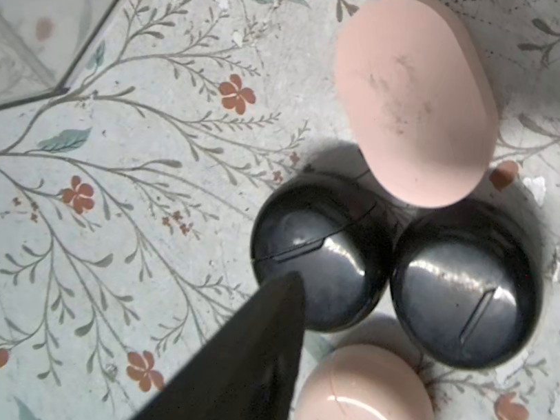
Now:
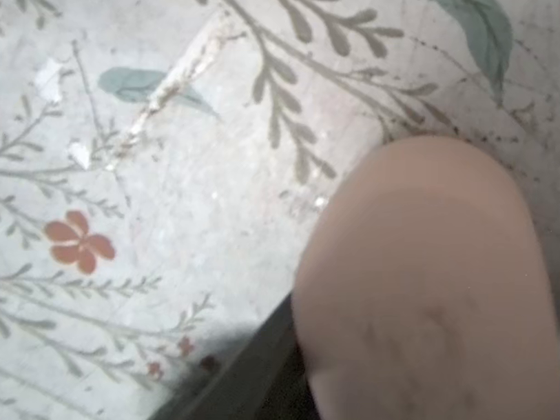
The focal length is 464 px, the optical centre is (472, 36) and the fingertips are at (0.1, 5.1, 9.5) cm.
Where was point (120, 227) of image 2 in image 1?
[258, 82]
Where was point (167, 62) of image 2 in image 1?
out of view
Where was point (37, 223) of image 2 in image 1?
[215, 84]
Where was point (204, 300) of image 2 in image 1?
[304, 125]
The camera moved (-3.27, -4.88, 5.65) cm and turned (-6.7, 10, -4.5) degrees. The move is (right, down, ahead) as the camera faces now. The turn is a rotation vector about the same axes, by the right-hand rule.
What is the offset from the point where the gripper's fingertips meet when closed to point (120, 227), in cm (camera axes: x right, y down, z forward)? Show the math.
In image 1: (258, 82)
Lens distortion: small
With the camera's turn undone = (258, 82) rotated by (6.7, -10, 4.5) degrees = (150, 7)
Disparity in y = 7 - 227 = -220 px
Pixels from centre = 7 - 36 = -29 px
Depth = (focal length * move down - pixels from centre * move ahead) / disparity = (464 * (-4.88) - (-29) * 5.65) / (-220) = (-2264.32 - (-163.85)) / (-220) = -2100.47 / (-220) = 9.5 cm
Right of the camera: about -7.2 cm
Down from the camera: about 3.7 cm
From the fingertips = (right, down, depth) - fingertips = (-7.2, 3.7, 9.5) - (0.1, 5.1, 9.5) = (-7.3, -1.4, 0.0) cm
Between the fingers? no
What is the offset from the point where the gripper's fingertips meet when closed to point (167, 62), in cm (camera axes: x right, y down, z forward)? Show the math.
In image 1: out of view, so can't triangulate
Depth: about 9.2 cm
Right of the camera = (x - centre x) * depth / focal length = (167 - 472) * 9.2 / 464 = -6.0 cm
Down from the camera = (y - centre y) * depth / focal length = (62 - 36) * 9.2 / 464 = 0.5 cm
From the fingertips = (right, down, depth) - fingertips = (-6.0, 0.5, 9.2) - (0.1, 5.1, 9.5) = (-6.1, -4.6, -0.3) cm
Between the fingers? no
